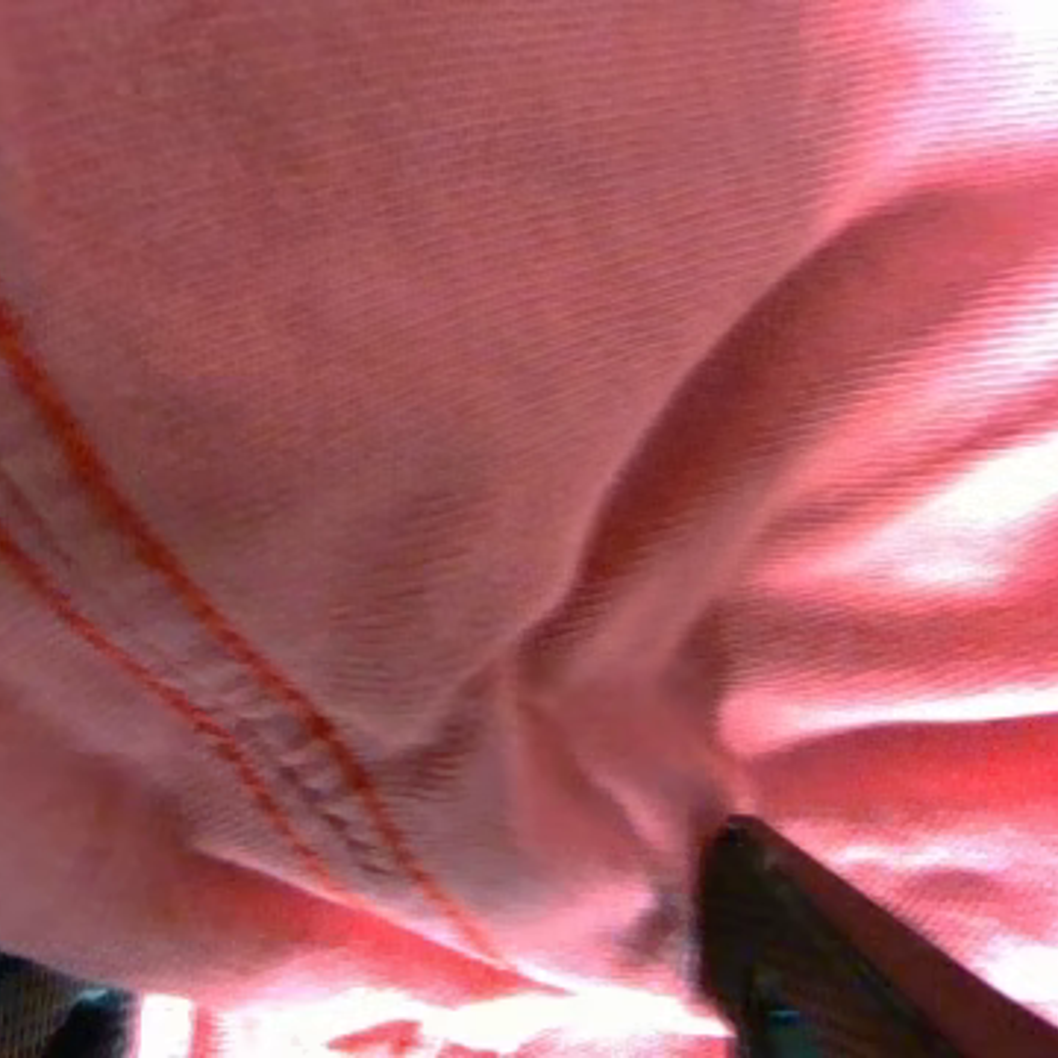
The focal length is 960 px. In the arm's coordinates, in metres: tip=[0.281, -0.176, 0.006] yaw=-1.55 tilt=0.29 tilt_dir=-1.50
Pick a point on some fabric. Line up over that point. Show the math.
Fabric: at (310, 456)
Going straight down, the gripper lands at: (419, 868)
Gap right in the picture ≈ -0.009 m
Gap up in the picture ≈ 0.045 m
Picture right, in the arm's axes = (cos(yaw), sin(yaw)) = (cos(-1.55), sin(-1.55)) = (0.021, -1.000)
Picture up, in the arm's axes = (-sin(yaw), cos(yaw)) = (1.000, 0.021)
Move = gap right · picture right + gap up · picture up = -0.009 · (0.021, -1.000) + 0.045 · (1.000, 0.021) = (0.045, 0.010) m
Target = tip + move = (0.281, -0.176) + (0.045, 0.010) = (0.326, -0.166) m
Length of the move = √(0.045² + 0.010²) = 0.046 m
Lined up before the move (within 0.02 m)? 0.046 ≥ 0.02, so no
